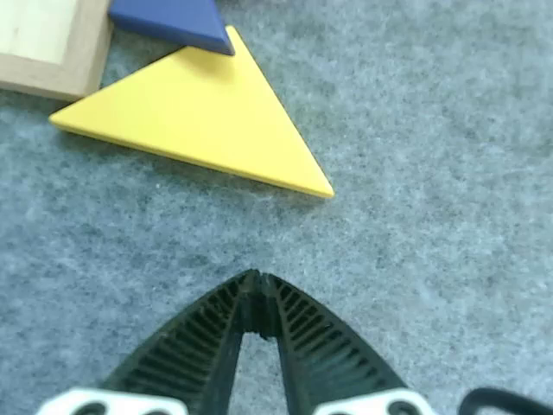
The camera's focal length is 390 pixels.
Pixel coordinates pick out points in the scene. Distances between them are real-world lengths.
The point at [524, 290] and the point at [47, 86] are 17 cm apart.
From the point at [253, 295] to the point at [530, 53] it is 14 cm.
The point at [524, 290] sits 14 cm from the camera.
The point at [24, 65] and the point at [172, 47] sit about 5 cm from each other.
